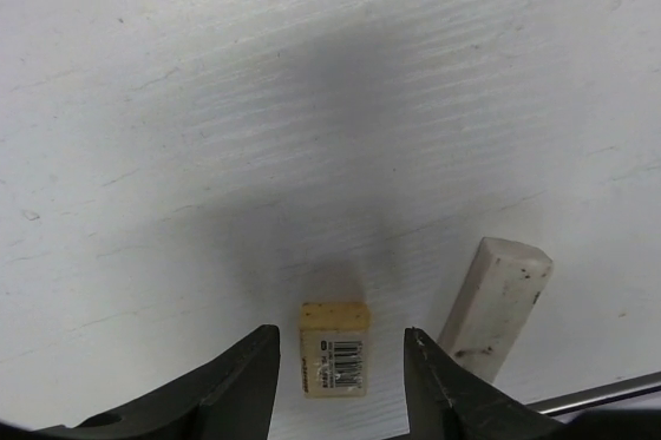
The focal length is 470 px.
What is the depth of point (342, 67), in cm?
11.3
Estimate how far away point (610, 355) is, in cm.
17.5
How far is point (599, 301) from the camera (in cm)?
16.0
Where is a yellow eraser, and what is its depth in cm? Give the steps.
Pixel: (334, 345)
Opposite edges: (301, 349), (368, 349)
Size in pixels = 368 - 301 = 67 px
Real size ≈ 2.2 cm
Distance = focal length * real size / size in pixels = 470 * 2.2 / 67 = 15.4 cm
